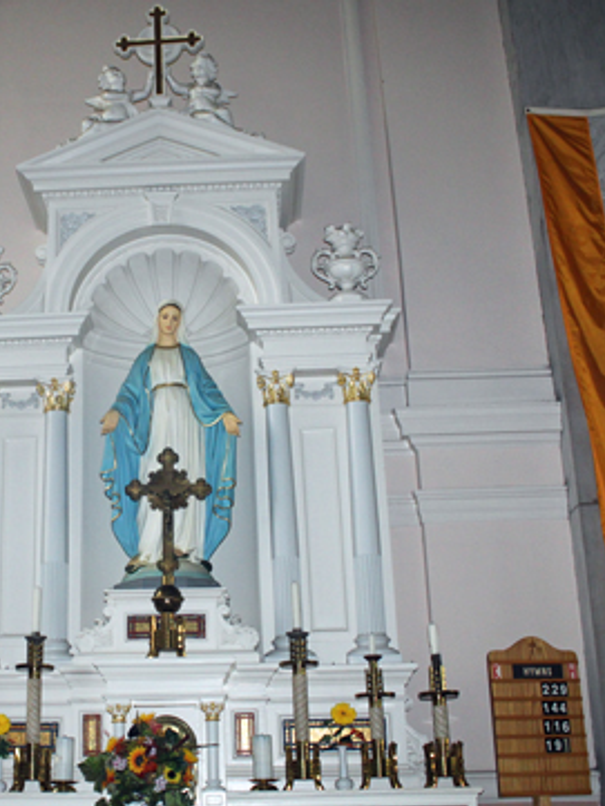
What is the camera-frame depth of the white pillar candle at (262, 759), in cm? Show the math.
Edges: (261, 733), (263, 779)
Real span parallel to the image plane ≈ 18.9 cm
Span in pixels = √((263 − 261)² + (779 − 733)²) = 46 px
Focal length ≈ 1140 px
Depth = focal length × real span ÷ span in pixels = 1140 × 18.9 ÷ 46 = 468.4 cm
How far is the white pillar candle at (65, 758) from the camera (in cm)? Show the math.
Edges: (64, 735), (63, 781)
Real span parallel to the image plane ≈ 19.7 cm
Span in pixels = √((64 − 63)² + (781 − 735)²) = 46 px
Depth = focal length × real span ÷ span in pixels = 1140 × 19.7 ÷ 46 = 488.2 cm
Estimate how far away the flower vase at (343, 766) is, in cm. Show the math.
Edges: (344, 744), (344, 790)
Real span parallel to the image plane ≈ 19.2 cm
Span in pixels = 790 − 744 = 46 px
Depth = focal length × real span ÷ span in pixels = 1140 × 19.2 ÷ 46 = 475.8 cm
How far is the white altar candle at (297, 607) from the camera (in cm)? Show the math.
Edges: (295, 581), (297, 629)
Real span parallel to the image plane ≈ 21.1 cm
Span in pixels = √((297 − 295)² + (629 − 581)²) = 48 px
Depth = focal length × real span ÷ span in pixels = 1140 × 21.1 ÷ 48 = 501.1 cm
